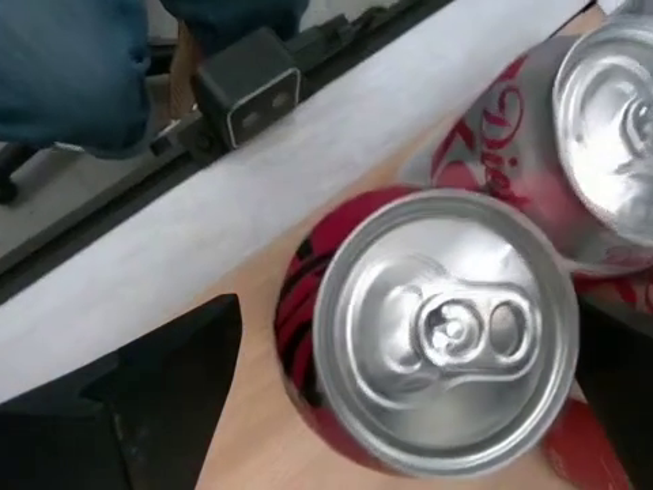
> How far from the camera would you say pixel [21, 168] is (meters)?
0.922
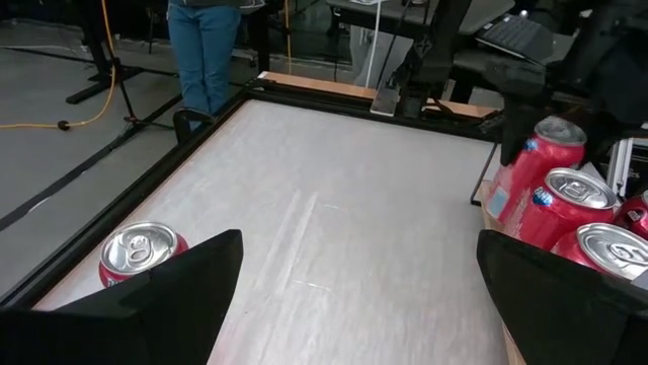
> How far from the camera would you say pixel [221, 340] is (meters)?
0.323
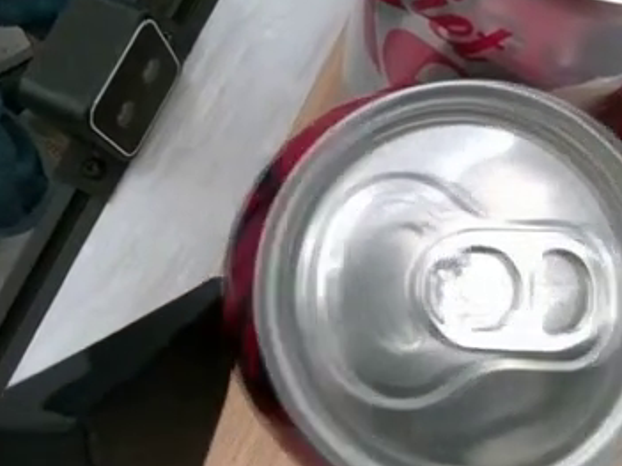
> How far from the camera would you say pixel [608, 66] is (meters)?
0.087
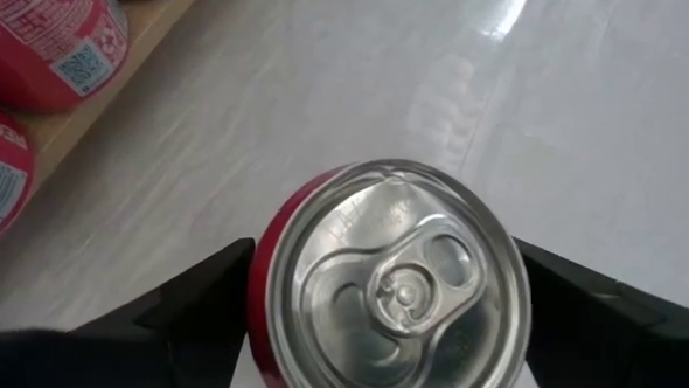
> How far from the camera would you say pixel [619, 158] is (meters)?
0.235
